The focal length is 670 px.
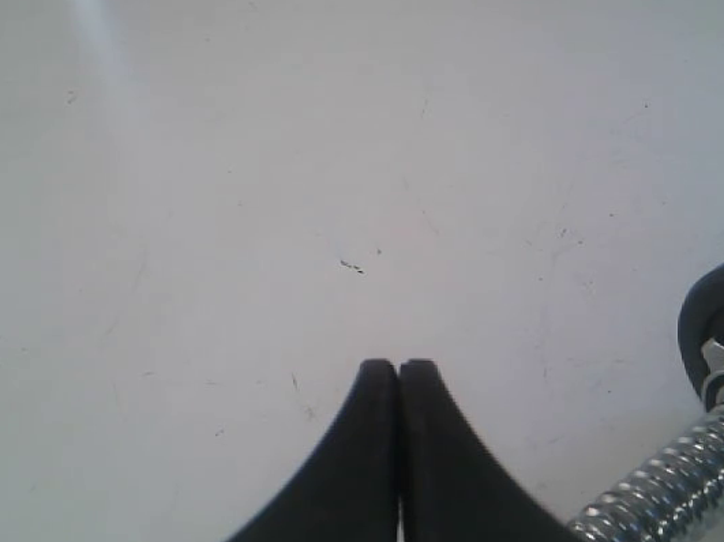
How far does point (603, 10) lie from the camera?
20.10 inches

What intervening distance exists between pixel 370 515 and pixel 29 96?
455 millimetres

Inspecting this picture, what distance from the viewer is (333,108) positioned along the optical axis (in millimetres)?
419

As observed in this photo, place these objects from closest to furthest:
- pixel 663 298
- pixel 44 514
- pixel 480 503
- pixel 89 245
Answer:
1. pixel 480 503
2. pixel 44 514
3. pixel 663 298
4. pixel 89 245

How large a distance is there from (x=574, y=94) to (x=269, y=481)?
308 mm

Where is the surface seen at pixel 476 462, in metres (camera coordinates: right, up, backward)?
(0.014, -0.024, -0.084)

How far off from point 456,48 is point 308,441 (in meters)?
0.329

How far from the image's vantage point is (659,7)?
20.02 inches

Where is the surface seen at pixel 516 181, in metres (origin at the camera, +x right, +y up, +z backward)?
(0.083, 0.048, -0.355)

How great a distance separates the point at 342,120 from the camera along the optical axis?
40.8 centimetres

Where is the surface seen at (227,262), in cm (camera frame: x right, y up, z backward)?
(-6.4, 0.4, -32.0)

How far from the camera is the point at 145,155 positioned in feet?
1.277

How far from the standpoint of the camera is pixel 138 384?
0.271 m

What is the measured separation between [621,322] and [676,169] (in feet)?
0.405

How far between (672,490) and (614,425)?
7.1cm

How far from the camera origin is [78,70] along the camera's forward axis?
18.57 inches

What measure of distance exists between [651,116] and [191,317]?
0.950ft

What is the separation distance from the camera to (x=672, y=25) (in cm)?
48.6

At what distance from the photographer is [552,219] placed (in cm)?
33.0

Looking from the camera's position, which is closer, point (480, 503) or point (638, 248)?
point (480, 503)

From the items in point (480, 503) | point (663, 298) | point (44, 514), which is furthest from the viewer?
point (663, 298)

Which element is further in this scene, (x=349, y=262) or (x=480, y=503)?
(x=349, y=262)

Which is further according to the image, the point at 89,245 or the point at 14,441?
the point at 89,245
